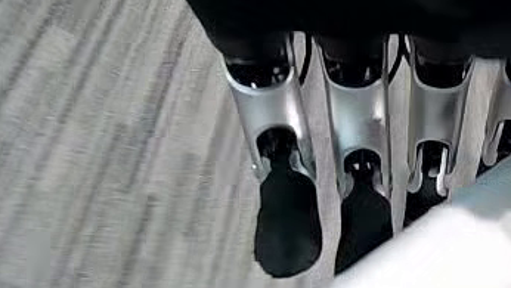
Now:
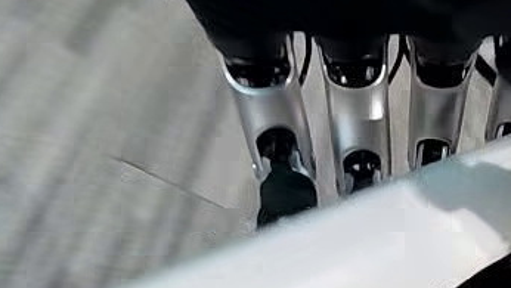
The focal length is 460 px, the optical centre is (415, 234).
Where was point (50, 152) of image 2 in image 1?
[213, 94]
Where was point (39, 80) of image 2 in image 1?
[198, 41]
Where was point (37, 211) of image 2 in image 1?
[211, 136]
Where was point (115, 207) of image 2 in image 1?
hidden
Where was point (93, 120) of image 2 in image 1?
hidden
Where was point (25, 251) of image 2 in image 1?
[208, 164]
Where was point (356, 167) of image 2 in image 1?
on the gripper
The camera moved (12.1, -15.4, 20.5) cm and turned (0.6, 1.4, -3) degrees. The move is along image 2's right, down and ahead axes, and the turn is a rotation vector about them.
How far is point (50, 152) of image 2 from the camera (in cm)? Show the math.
In image 1: (213, 94)
Lens distortion: small
Without the rotation = (213, 94) rotated by (-0.6, -1.4, 3) degrees = (208, 87)
Disparity in x = 208 - 50 = 158 px
Pixels from centre = 208 - 415 = -207 px
Depth = (focal length * move right - pixels from centre * move ahead) / disparity = (460 * 12.1 - (-207) * 20.5) / 158 = (5566 - (-4243.5)) / 158 = 9809.5 / 158 = 62.1 cm
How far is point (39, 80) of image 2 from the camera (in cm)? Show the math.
In image 1: (198, 41)
Lens distortion: small
Without the rotation = (198, 41) rotated by (-0.6, -1.4, 3) degrees = (196, 33)
Disparity in x = 196 - 39 = 157 px
Pixels from centre = 196 - 415 = -219 px
Depth = (focal length * move right - pixels from centre * move ahead) / disparity = (460 * 12.1 - (-219) * 20.5) / 157 = (5566 - (-4489.5)) / 157 = 10055.5 / 157 = 64.0 cm
